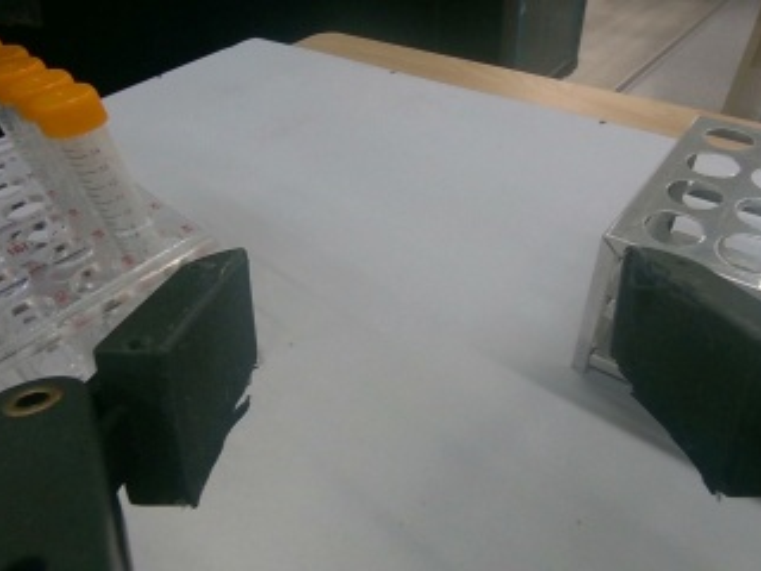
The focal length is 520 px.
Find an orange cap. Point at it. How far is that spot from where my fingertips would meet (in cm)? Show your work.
Where the fingertips would meet: at (437, 315), depth ≈ 11.2 cm
Orange cap: at (65, 108), depth ≈ 16.8 cm
Ahead = object depth - fingertip depth = 16.8 - 11.2 = 5.6 cm
Right of the fingertips ≈ -11.7 cm
Down from the fingertips ≈ -6.4 cm
Total distance = √(ahead² + right² + down²) = √(5.6² + (-11.7)² + (-6.4)²) = 14.5 cm
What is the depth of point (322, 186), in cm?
34.2
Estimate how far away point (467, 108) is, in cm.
41.3
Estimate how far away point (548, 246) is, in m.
0.284
